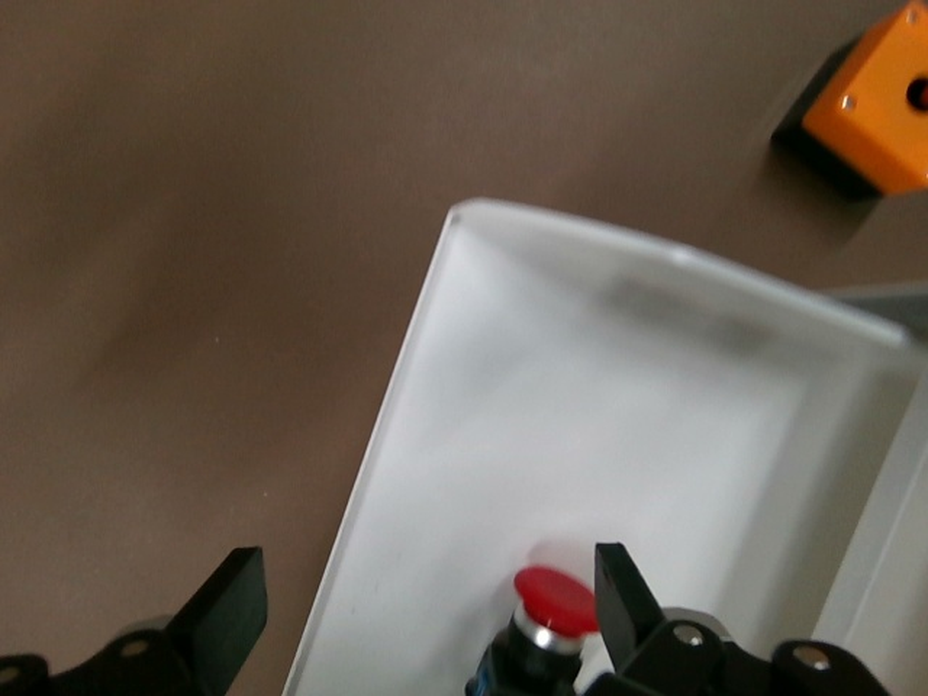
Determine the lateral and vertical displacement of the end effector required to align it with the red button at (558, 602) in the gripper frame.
right: 46 mm, down: 40 mm
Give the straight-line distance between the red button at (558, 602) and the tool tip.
approximately 73 mm
